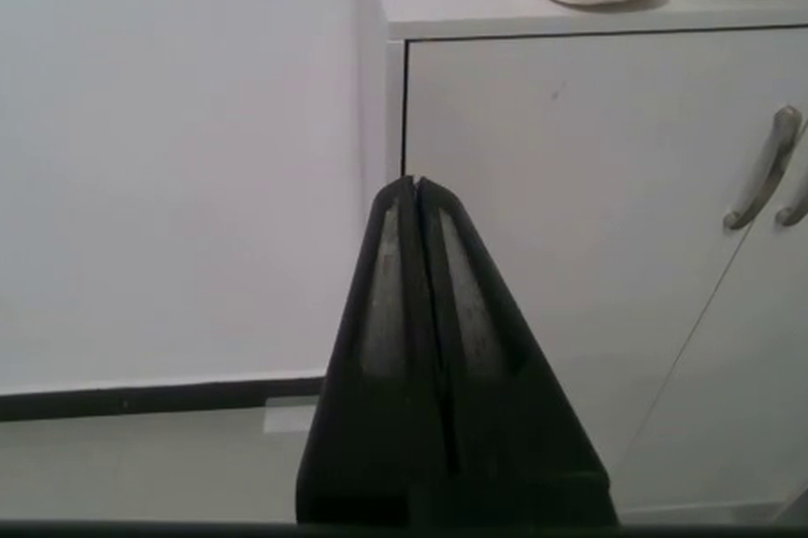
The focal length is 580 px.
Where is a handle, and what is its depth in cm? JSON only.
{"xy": [787, 122], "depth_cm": 38.7}
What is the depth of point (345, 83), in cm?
67.2
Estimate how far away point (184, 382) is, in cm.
99.8
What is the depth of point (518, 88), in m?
0.36
